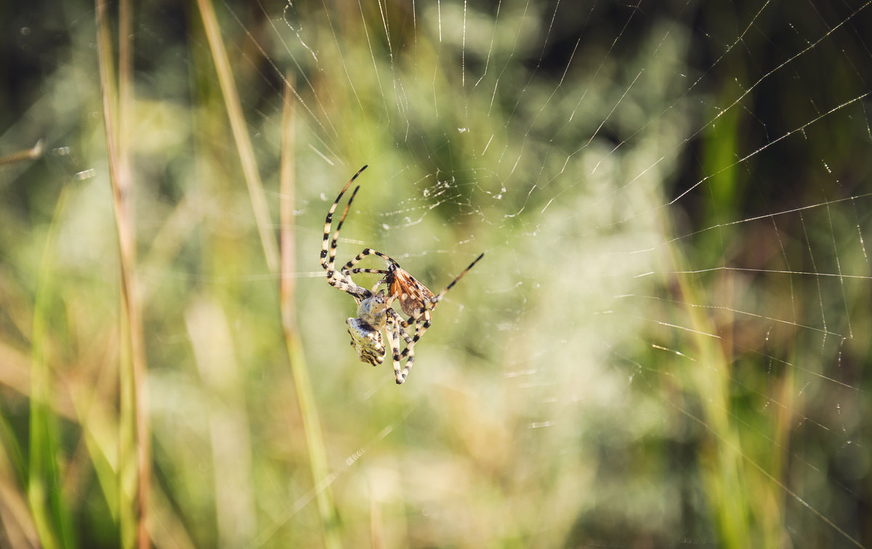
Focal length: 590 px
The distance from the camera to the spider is thirteen centimetres.
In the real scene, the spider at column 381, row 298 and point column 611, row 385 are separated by five centimetres, point to point.
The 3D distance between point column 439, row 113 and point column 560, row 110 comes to three centimetres.
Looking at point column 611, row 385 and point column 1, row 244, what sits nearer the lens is point column 611, row 385.
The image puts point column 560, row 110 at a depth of fifteen centimetres.
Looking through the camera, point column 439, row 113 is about fifteen centimetres away.
